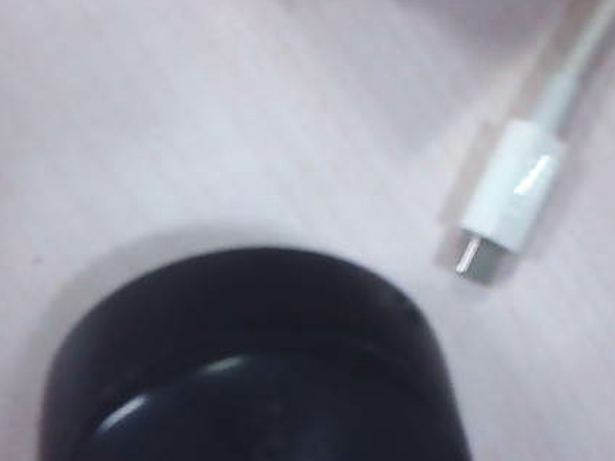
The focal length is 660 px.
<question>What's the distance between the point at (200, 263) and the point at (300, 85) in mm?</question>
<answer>34 mm.</answer>
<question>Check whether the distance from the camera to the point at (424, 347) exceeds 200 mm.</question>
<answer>No.</answer>
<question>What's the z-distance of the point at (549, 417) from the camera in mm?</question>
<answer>114 mm.</answer>
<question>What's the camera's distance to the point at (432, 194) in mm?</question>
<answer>110 mm.</answer>
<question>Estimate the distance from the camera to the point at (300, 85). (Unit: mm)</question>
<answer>106 mm.</answer>
